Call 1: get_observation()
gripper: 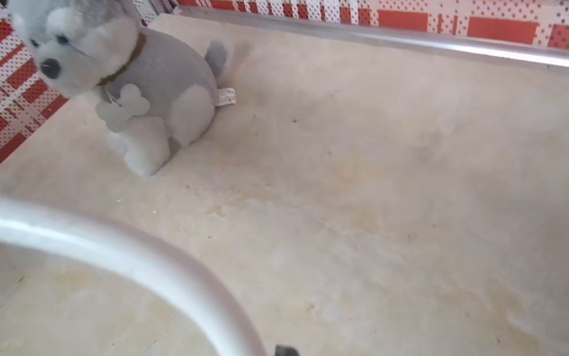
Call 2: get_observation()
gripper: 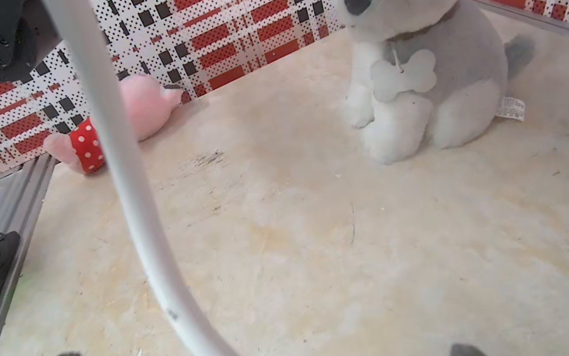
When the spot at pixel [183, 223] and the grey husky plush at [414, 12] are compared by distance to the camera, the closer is the grey husky plush at [414, 12].
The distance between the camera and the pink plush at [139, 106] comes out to 54.6 cm.
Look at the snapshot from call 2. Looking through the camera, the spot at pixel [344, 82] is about 53.7 cm away.
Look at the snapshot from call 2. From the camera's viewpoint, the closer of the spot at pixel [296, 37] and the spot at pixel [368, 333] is the spot at pixel [368, 333].
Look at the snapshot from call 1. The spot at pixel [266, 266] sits 33.5 cm from the camera.
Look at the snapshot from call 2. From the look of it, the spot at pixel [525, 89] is 41.8 cm from the camera.
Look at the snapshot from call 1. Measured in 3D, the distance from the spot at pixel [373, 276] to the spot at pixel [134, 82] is 29.7 cm.
